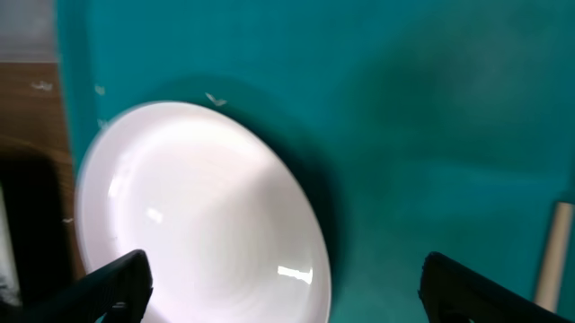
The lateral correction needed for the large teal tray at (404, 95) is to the right.
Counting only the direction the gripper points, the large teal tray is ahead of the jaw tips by 6.2 centimetres.
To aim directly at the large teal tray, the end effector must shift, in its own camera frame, up.
